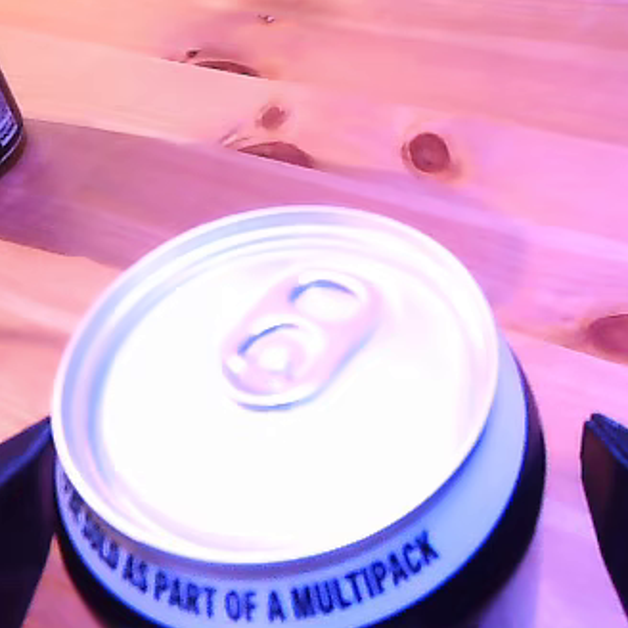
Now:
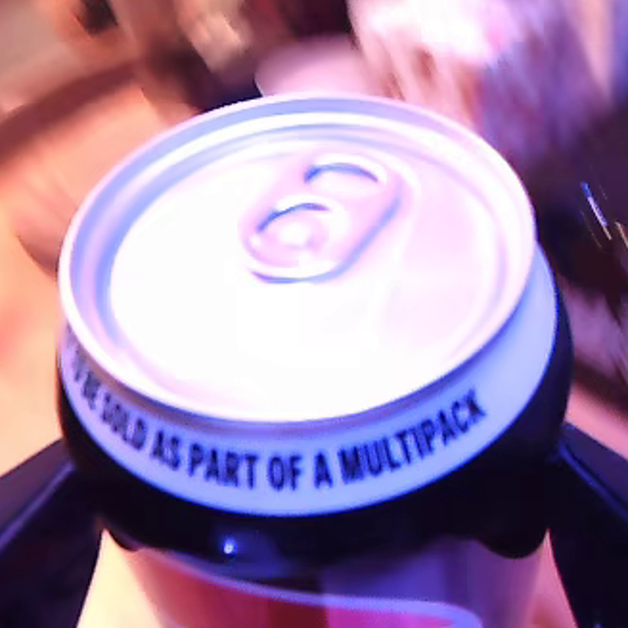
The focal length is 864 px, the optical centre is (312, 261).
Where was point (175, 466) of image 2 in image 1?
moved
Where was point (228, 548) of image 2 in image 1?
moved
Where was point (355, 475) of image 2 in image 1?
moved
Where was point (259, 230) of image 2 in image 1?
moved
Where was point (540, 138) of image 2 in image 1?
out of view
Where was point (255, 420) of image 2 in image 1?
moved
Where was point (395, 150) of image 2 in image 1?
moved
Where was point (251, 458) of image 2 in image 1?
moved
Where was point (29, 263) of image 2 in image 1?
out of view
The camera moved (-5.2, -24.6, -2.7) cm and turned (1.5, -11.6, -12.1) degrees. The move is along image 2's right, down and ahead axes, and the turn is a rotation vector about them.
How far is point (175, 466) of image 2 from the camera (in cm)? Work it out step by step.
In image 1: it moved, so can't triangulate
Estimated depth ~ 8.2 cm
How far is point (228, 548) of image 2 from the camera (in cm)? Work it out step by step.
In image 1: it moved, so can't triangulate
Estimated depth ~ 8.1 cm
